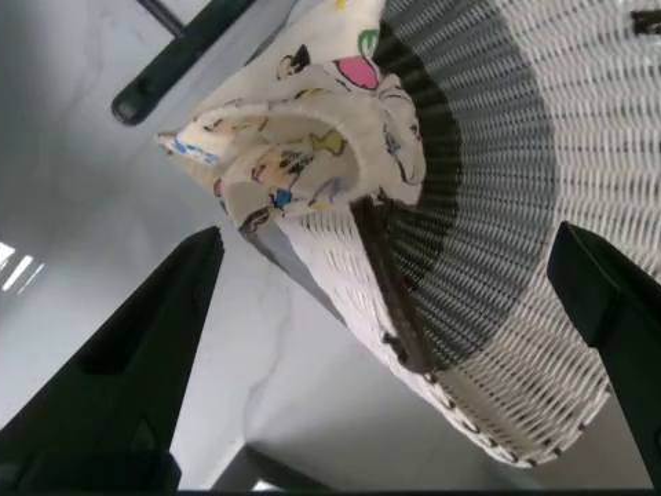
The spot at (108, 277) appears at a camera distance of 0.628m.
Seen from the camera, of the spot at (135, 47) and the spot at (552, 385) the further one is the spot at (135, 47).
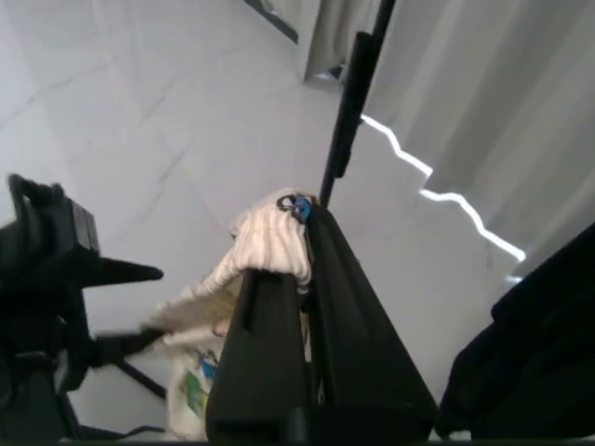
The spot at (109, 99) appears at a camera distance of 1.594m.
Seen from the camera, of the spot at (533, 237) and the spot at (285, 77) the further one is the spot at (285, 77).
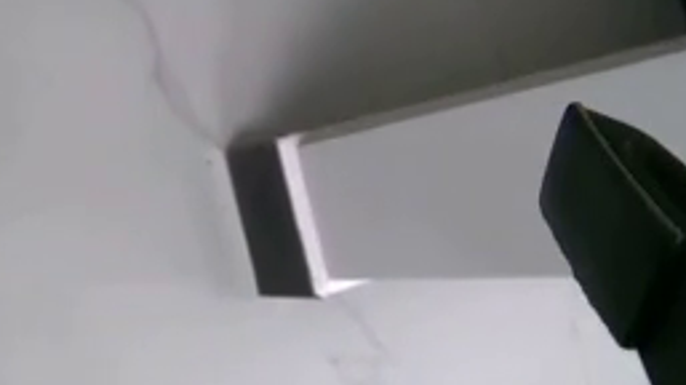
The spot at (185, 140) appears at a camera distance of 0.837m.
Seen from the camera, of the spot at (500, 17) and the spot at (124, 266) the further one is the spot at (500, 17).
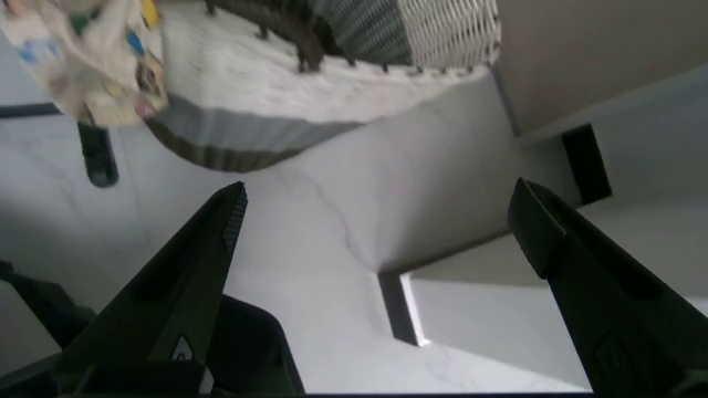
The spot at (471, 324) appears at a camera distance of 0.569m.
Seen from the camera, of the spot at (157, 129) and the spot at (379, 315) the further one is the spot at (379, 315).
